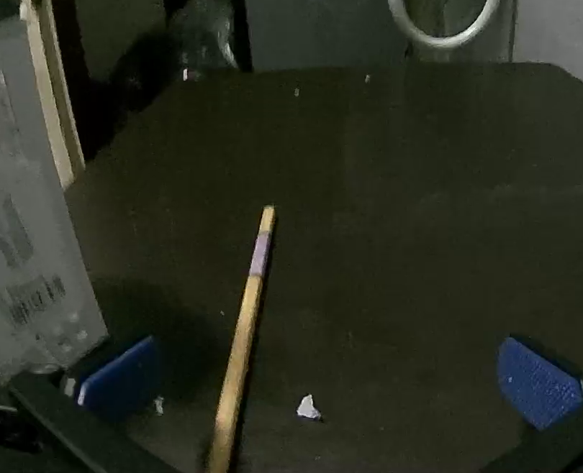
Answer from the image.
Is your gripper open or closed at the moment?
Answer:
My gripper is open, with its two blue pads set wide apart.
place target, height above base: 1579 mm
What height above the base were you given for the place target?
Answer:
The place target's height above the base is 1579 mm.
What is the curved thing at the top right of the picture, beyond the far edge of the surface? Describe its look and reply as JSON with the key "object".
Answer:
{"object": "pale ring-shaped object"}
Guess how far the chopstick near x=245, y=343 is from the lens. Tell me briefly.
Answer:
I'd say 21.8 cm.
For the log: distance between the dark table near x=538, y=213 and the point at x=180, y=264? Tell me briefly.
Answer:
20.3 cm
Is the dark table near x=538, y=213 more than 16 cm from where the picture was taken? (Y/N)
Answer:
Y.
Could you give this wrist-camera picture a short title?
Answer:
Wooden stick on a dark table
